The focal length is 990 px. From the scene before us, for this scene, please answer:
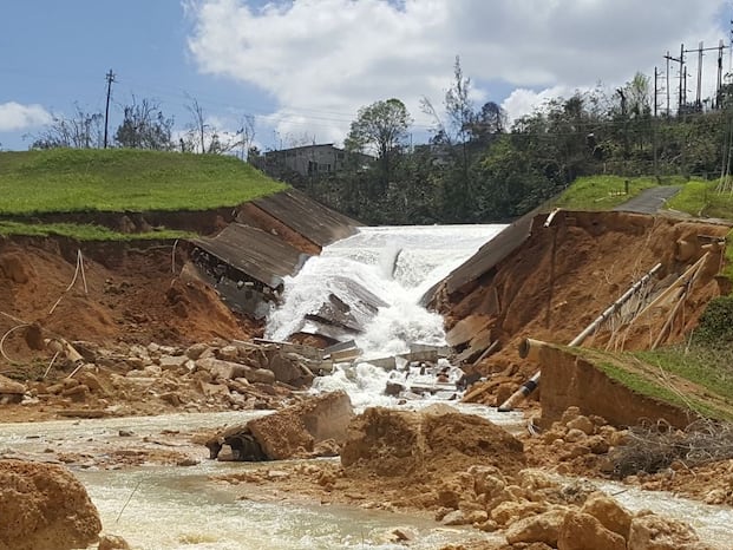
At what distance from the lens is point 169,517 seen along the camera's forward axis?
10147 millimetres

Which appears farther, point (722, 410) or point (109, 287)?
point (109, 287)

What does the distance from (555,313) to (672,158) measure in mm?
30403

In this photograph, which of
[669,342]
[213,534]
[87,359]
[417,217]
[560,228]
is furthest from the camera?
[417,217]

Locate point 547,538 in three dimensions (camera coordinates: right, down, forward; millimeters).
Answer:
(1471, 2149, 8004)

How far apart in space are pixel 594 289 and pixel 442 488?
15.3m

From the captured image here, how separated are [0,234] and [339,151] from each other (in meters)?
40.4

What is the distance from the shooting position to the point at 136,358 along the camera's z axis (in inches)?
910

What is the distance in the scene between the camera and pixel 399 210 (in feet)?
187

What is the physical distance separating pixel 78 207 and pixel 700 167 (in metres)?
31.5

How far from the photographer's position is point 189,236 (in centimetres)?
3220

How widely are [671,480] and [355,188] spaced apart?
49.4 m

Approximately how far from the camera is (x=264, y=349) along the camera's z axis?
2469 centimetres

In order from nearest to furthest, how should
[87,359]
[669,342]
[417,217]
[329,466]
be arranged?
[329,466]
[669,342]
[87,359]
[417,217]

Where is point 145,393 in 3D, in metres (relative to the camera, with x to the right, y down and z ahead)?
(-4.57, 2.46, 20.71)

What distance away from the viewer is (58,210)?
31898 millimetres

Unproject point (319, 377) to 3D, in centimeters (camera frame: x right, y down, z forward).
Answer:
(-114, 248, 2406)

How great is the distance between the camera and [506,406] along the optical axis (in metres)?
19.0

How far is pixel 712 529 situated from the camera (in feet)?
30.5

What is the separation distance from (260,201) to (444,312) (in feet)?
41.4

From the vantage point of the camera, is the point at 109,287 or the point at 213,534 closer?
the point at 213,534

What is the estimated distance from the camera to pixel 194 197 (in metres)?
37.7
